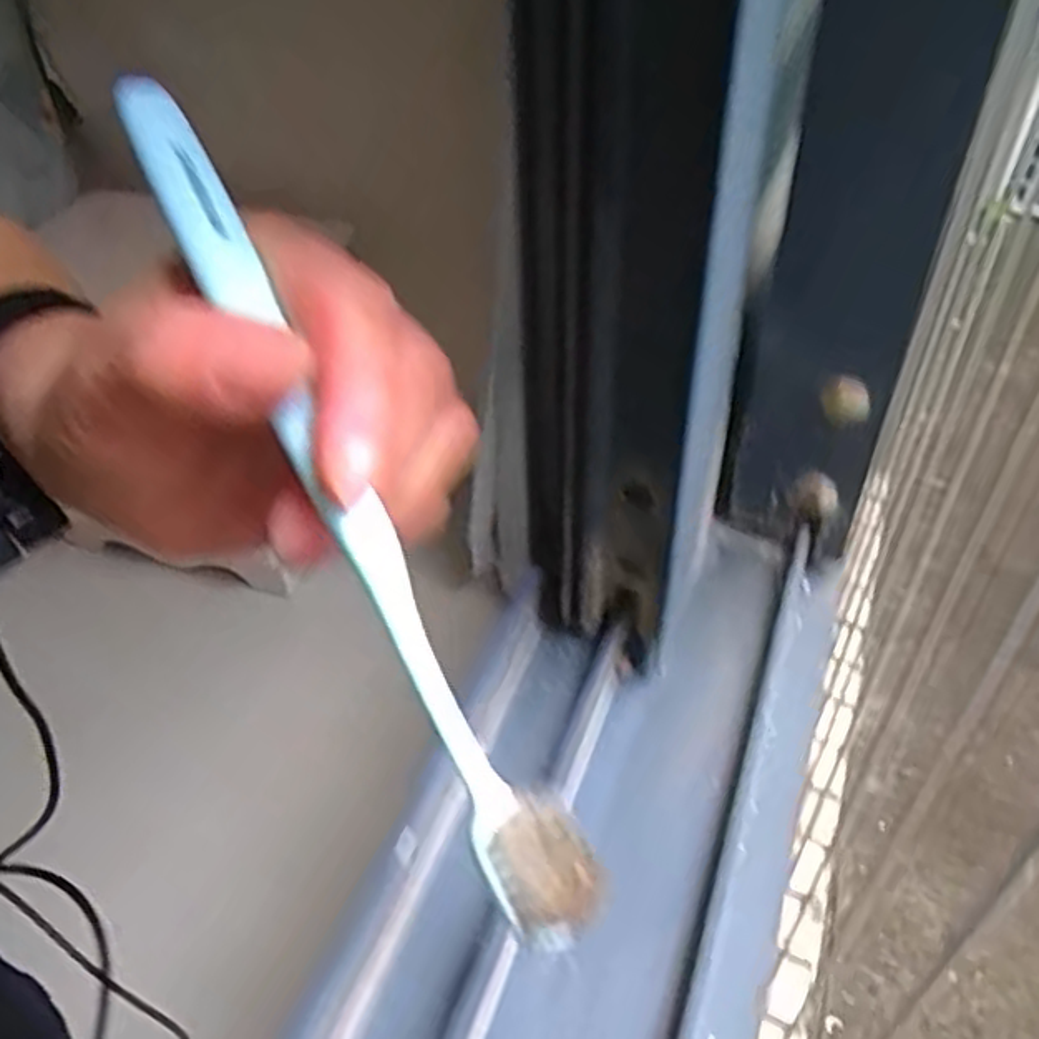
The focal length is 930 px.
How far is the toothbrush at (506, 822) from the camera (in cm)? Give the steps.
Opposite edges: (144, 76), (573, 940)
Physical size across the line of sight ≈ 17.5 cm
Size in the image = sqrt((573 - 144)^2 + (940 - 76)^2) = 965 px
Depth = focal length * physical size / size in the image = 930 * 17.5 / 965 = 16.9 cm
